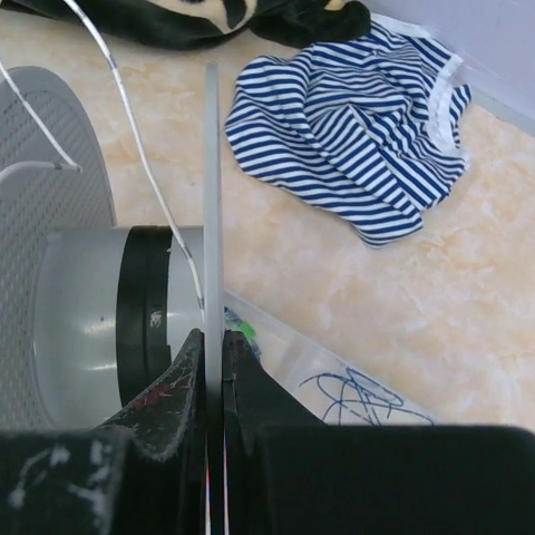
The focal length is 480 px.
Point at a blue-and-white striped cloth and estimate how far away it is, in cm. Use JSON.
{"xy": [343, 117], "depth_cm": 44.6}
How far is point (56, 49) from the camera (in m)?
0.49
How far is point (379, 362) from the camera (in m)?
0.45
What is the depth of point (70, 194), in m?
0.18
